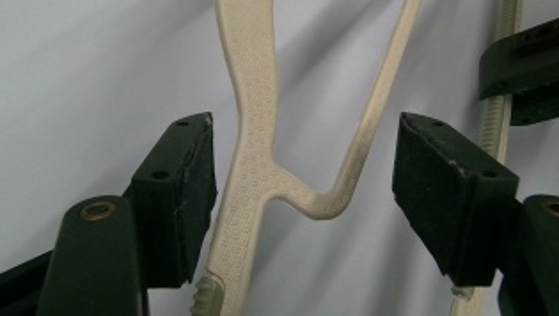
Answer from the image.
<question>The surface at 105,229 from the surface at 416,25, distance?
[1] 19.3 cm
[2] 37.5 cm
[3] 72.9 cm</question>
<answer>1</answer>
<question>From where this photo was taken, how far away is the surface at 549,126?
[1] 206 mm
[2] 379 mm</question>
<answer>1</answer>
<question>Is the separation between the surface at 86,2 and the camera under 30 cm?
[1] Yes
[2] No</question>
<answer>1</answer>
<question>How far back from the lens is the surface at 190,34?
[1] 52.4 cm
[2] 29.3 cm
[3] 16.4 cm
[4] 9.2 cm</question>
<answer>3</answer>
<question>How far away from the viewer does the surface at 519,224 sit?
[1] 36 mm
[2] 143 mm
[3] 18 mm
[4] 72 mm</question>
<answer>4</answer>
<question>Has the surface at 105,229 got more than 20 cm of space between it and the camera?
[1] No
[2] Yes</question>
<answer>1</answer>
